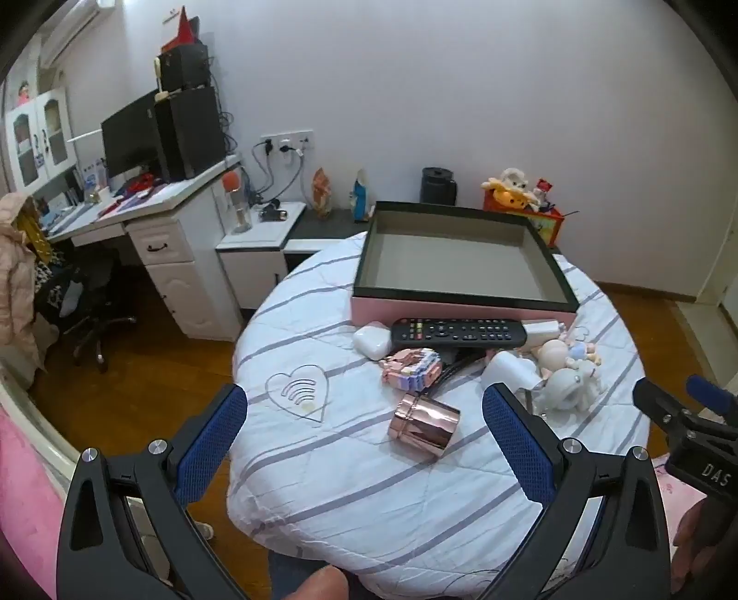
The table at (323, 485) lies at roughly 8.0 inches from the camera.
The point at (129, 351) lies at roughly 46.9 inches from the camera.
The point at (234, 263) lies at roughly 43.0 inches from the camera.
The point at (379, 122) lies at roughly 39.6 inches from the camera.
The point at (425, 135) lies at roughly 40.4 inches from the camera.
